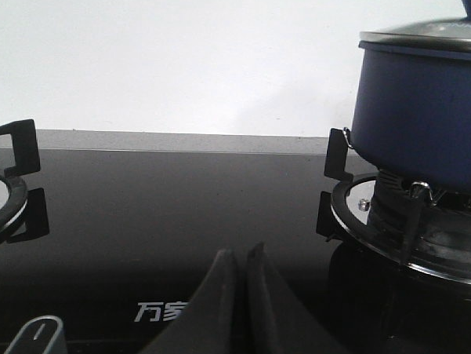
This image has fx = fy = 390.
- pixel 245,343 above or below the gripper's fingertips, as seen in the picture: below
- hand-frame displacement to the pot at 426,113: right: 115mm; up: 19mm; forward: 137mm
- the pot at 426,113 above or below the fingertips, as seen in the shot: above
